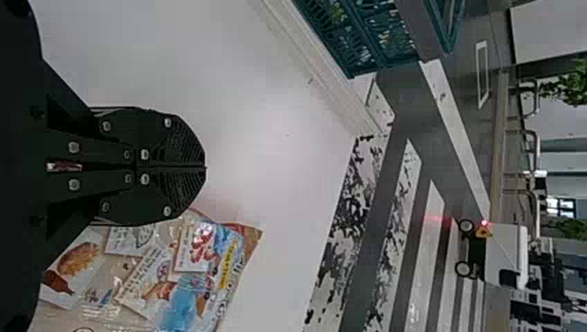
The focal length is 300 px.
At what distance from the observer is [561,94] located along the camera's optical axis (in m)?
6.685

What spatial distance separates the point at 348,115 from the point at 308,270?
0.241m

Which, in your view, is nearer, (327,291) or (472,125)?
(327,291)

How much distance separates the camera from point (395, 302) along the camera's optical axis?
2408mm

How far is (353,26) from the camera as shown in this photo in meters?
0.399

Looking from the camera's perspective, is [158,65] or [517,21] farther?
[517,21]

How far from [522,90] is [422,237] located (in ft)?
22.535

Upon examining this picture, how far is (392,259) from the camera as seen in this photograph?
2.380 metres

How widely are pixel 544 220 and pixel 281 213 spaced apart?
1483.5 centimetres

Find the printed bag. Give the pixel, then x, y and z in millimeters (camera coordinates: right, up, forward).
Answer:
(201,275), at (-87, -100, 268)

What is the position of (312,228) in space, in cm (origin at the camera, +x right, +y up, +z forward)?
(1.9, -9.0, 41.9)

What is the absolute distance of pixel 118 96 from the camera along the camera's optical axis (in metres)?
0.242

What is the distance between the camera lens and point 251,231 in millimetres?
321

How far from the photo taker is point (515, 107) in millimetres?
7788

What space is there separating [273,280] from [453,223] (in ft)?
12.954

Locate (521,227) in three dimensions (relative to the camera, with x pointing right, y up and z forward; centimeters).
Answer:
(264.4, -74.7, 353.3)

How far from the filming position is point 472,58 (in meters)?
4.830

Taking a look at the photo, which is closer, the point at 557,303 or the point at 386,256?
the point at 386,256
